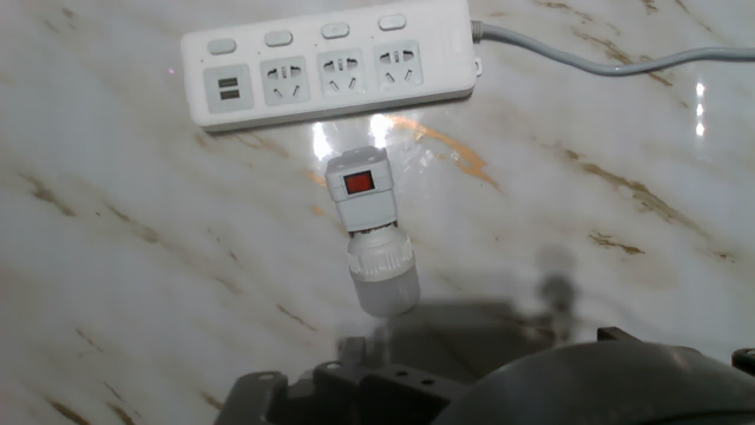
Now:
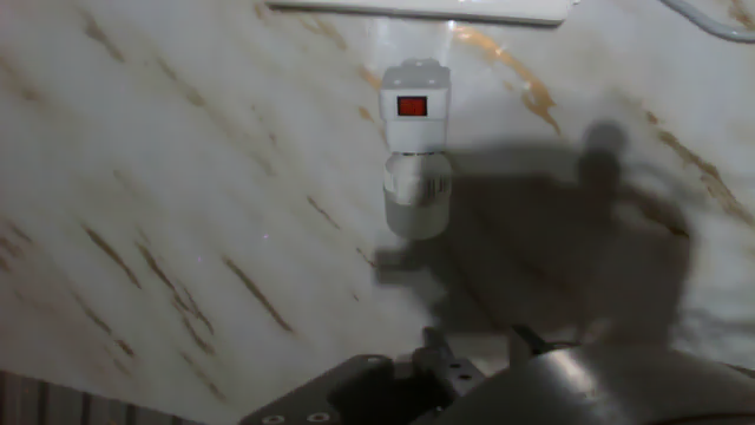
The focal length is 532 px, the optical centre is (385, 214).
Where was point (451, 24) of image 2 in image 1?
[377, 115]
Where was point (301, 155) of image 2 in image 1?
[263, 264]
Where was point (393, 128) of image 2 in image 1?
[346, 207]
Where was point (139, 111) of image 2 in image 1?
[94, 260]
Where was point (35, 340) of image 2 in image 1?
out of view
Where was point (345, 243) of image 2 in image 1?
[324, 344]
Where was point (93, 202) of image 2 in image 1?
[54, 367]
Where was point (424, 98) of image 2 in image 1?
[368, 172]
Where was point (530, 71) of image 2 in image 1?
[457, 140]
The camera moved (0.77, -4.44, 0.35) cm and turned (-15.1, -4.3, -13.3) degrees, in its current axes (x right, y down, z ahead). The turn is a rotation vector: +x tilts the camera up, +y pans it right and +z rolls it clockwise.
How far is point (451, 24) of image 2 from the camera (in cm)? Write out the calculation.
Same point in image 1: (377, 115)
Lens distortion: small
Without the rotation = (377, 115) rotated by (15.1, 4.3, 13.3) degrees = (460, -35)
Shift in y = -35 − 24 = -59 px
Pixels from centre = -35 − 214 = -249 px
Depth = (focal length × move down − pixels from centre × move ahead) / shift = (532 × (-4.44) − (-249) × 0.35) / (-59) = (-2362.08 − (-87.15)) / (-59) = -2274.93 / (-59) = 38.6 cm
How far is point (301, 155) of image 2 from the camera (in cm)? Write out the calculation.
Same point in image 1: (263, 264)
Lens distortion: small
Without the rotation = (263, 264) rotated by (15.1, 4.3, 13.3) degrees = (311, 99)
Shift in y = 99 − 155 = -56 px
Pixels from centre = 99 − 214 = -115 px
Depth = (focal length × move down − pixels from centre × move ahead) / shift = (532 × (-4.44) − (-115) × 0.35) / (-56) = (-2362.08 − (-40.25)) / (-56) = -2321.83 / (-56) = 41.5 cm
